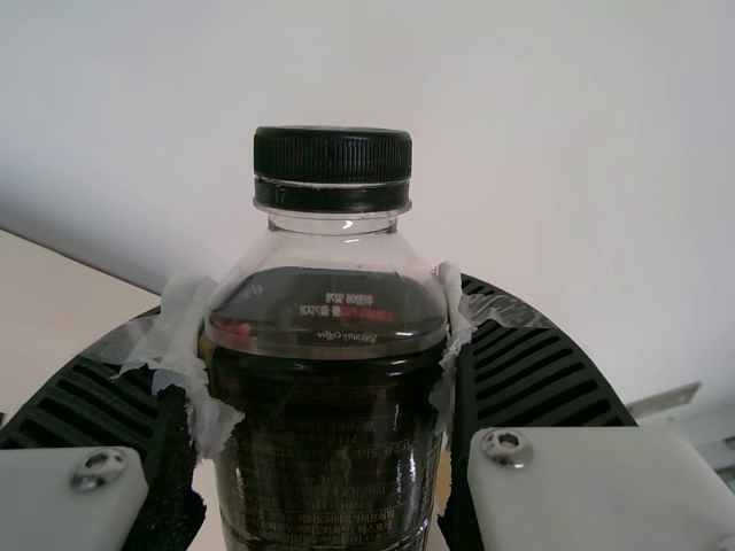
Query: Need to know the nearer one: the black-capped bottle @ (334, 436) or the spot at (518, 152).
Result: the black-capped bottle @ (334, 436)
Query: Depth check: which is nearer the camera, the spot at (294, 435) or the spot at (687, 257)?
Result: the spot at (294, 435)
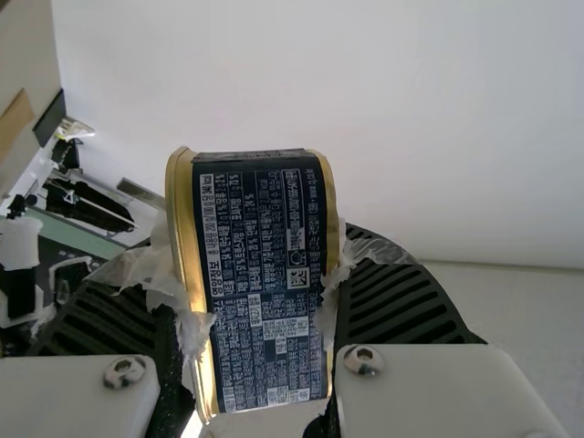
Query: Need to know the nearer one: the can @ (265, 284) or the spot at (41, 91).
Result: the can @ (265, 284)
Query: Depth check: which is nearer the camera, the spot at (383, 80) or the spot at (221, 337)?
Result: the spot at (221, 337)
